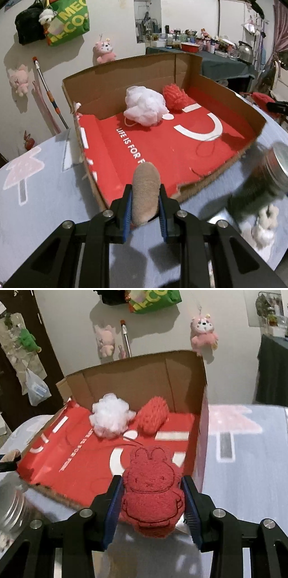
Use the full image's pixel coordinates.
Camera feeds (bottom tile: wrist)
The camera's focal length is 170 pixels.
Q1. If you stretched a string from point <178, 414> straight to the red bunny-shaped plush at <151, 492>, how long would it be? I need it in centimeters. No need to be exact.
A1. Roughly 29 cm.

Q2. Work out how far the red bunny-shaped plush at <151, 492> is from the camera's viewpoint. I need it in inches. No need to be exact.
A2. 4 in or so.

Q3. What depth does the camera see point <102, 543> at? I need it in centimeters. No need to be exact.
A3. It's roughly 6 cm from the lens.

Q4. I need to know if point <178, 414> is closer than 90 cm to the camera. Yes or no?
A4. yes

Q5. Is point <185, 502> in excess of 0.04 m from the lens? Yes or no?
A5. yes

